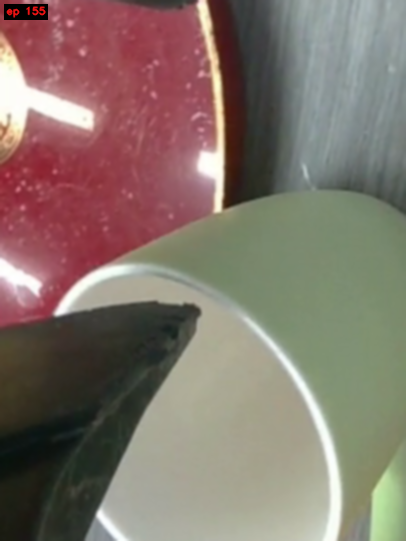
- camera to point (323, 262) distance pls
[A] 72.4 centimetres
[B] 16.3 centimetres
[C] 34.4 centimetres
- [B]
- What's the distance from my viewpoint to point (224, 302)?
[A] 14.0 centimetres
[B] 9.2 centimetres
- [A]
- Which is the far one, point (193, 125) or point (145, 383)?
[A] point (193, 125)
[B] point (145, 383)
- [A]
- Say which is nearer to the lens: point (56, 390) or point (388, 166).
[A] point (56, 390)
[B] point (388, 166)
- [A]
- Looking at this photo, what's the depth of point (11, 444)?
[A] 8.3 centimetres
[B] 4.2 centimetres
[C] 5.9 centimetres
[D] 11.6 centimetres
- [A]
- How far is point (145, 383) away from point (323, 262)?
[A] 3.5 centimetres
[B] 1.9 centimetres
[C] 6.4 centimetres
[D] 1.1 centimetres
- [C]
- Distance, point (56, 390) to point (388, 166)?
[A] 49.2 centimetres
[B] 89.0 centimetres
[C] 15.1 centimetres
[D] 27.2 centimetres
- [C]
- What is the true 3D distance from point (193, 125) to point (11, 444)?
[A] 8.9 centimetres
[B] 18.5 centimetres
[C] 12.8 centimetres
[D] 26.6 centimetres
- [B]
